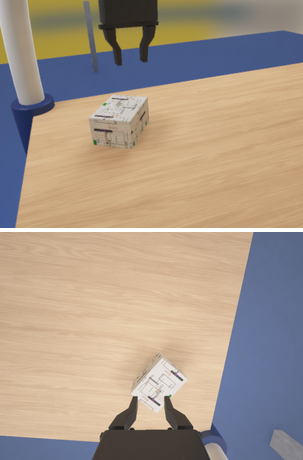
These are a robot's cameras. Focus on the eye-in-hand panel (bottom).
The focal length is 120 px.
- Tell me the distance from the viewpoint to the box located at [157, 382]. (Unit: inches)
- 9.9 in
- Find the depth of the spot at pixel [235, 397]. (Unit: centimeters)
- 135.8 cm
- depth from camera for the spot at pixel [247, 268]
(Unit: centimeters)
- 115.5 cm
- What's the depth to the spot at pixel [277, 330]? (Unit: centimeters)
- 126.0 cm
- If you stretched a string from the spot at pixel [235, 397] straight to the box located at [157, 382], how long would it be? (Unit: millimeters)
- 1515 mm
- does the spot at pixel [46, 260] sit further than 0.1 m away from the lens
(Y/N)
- Y
